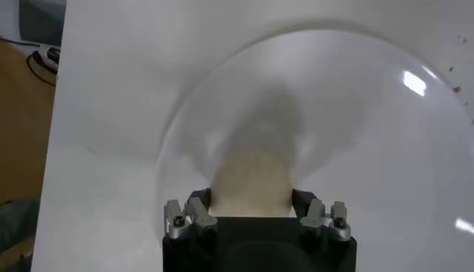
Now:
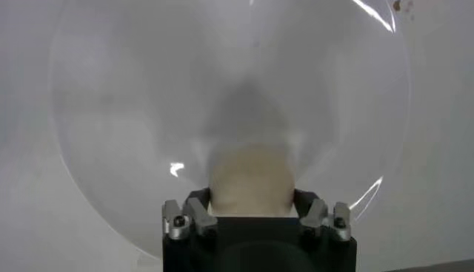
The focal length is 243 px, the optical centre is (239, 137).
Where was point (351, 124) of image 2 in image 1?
[411, 241]
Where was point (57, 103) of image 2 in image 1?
[160, 170]
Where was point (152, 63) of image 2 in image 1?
[244, 147]
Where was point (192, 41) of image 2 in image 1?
[284, 136]
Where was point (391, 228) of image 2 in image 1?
out of view
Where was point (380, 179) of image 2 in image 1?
out of view
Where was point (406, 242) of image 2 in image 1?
out of view
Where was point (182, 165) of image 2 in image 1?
hidden
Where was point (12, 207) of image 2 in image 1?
[95, 240]
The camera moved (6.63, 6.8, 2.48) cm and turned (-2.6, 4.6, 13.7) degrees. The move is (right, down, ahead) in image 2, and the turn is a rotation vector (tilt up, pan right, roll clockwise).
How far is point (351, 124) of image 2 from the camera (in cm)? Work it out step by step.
In image 1: (411, 241)
Lens distortion: small
Corrected for the turn = (411, 241) rotated by (2.6, -4.6, -13.7) degrees = (398, 185)
Disparity in y = 185 - 124 = 61 px
Pixels from centre = 185 - 137 = 48 px
Depth = (focal length * move down - pixels from centre * move ahead) / disparity = (243 * 6.8 - 48 * 2.48) / 61 = (1652.4 - 119.04) / 61 = 1533.36 / 61 = 25.1 cm
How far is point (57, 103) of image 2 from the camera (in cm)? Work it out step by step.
In image 1: (160, 170)
Lens distortion: small
Corrected for the turn = (160, 170) rotated by (2.6, -4.6, -13.7) degrees = (148, 180)
Disparity in x = 148 - 57 = 91 px
Pixels from centre = 148 - 239 = -91 px
Depth = (focal length * move right - pixels from centre * move ahead) / disparity = (243 * 6.63 - (-91) * 2.48) / 91 = (1611.09 - (-225.68)) / 91 = 1836.77 / 91 = 20.2 cm
